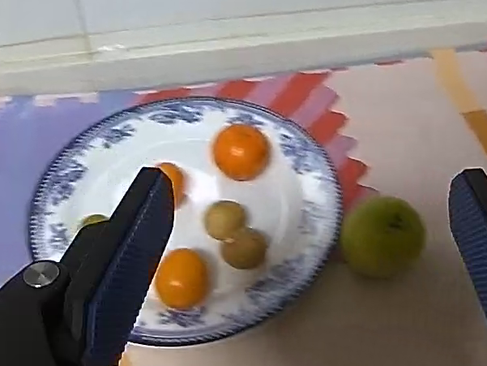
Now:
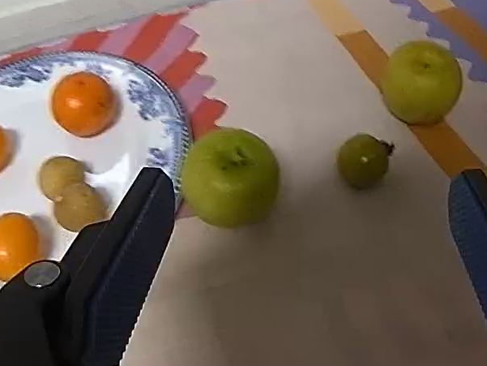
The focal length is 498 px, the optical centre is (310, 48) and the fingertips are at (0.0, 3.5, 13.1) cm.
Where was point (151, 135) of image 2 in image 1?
[305, 188]
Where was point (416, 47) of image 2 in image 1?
out of view
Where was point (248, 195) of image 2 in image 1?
[397, 253]
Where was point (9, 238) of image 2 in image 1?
[180, 272]
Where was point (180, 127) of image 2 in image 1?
[332, 184]
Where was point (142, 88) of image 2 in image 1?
[294, 143]
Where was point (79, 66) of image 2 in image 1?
[231, 113]
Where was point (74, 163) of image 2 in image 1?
[240, 208]
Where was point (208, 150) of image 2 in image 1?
[371, 211]
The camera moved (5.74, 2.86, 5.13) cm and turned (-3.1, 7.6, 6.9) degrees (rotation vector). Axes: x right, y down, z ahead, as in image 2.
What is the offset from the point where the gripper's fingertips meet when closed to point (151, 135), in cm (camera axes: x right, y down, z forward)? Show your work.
Same point in image 1: (305, 188)
Lens distortion: too large to triangulate
Depth ~ 28.4 cm
Right of the camera ~ -9.5 cm
Down from the camera ~ 5.2 cm
Offset = (right, down, depth) - fingertips = (-9.5, 5.2, 28.4) - (0.0, 3.5, 13.1) = (-9.5, 1.7, 15.3) cm
Between the fingers? no
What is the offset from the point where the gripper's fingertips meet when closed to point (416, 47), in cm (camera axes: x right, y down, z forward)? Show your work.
Same point in image 1: out of view, so can't triangulate
Depth ~ 28.6 cm
Right of the camera = (x - centre x) * depth / focal length = (416 - 310) * 28.6 / 498 = 6.1 cm
Down from the camera = (y - centre y) * depth / focal length = (47 - 48) * 28.6 / 498 = -0.1 cm
Offset = (right, down, depth) - fingertips = (6.1, -0.1, 28.6) - (0.0, 3.5, 13.1) = (6.1, -3.6, 15.5) cm
Between the fingers? no
